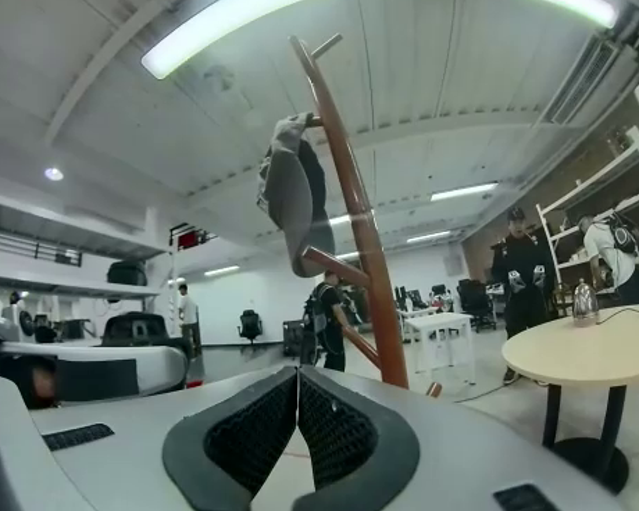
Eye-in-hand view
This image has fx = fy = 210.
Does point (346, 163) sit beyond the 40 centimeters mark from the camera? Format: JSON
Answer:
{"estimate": false}
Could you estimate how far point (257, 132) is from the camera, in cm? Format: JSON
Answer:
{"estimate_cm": 186.0}
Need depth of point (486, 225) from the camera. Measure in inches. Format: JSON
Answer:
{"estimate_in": 154.1}
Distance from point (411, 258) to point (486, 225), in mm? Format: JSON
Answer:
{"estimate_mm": 1801}
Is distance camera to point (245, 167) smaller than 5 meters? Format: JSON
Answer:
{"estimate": true}
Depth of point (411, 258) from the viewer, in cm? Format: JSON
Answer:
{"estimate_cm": 457.2}
